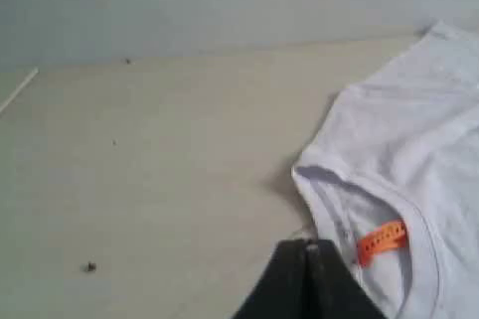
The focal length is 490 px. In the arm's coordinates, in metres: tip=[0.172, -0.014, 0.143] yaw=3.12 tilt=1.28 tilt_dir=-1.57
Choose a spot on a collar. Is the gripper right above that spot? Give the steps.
Collar: at (424, 237)
Where the gripper would land: below the picture
Gap right in the picture ≈ 0.077 m
Gap up in the picture ≈ 0.170 m
Picture right, in the arm's axes = (cos(yaw), sin(yaw)) = (cos(3.12), sin(3.12)) = (-1.000, 0.022)
Picture up, in the arm's axes = (-sin(yaw), cos(yaw)) = (-0.022, -1.000)
Move = gap right × picture right + gap up × picture up = 0.077 × (-1.000, 0.022) + 0.170 × (-0.022, -1.000) = (-0.081, -0.168) m
New position = tip + move = (0.172, -0.014) + (-0.081, -0.168) = (0.091, -0.182) m
Length of the move = √((-0.081)² + (-0.168)²) = 0.187 m
Lined up (within 0.02 m)? 0.187 ≥ 0.02, so no
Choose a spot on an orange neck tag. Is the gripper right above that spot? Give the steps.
Orange neck tag: at (382, 240)
Where the gripper would land: below the picture
Gap right in the picture ≈ 0.045 m
Gap up in the picture ≈ 0.164 m
Picture right, in the arm's axes = (cos(yaw), sin(yaw)) = (cos(3.12), sin(3.12)) = (-1.000, 0.022)
Picture up, in the arm's axes = (-sin(yaw), cos(yaw)) = (-0.022, -1.000)
Move = gap right × picture right + gap up × picture up = 0.045 × (-1.000, 0.022) + 0.164 × (-0.022, -1.000) = (-0.049, -0.163) m
New position = tip + move = (0.172, -0.014) + (-0.049, -0.163) = (0.123, -0.177) m
Length of the move = √((-0.049)² + (-0.163)²) = 0.170 m
Lined up (within 0.02 m)? 0.170 ≥ 0.02, so no
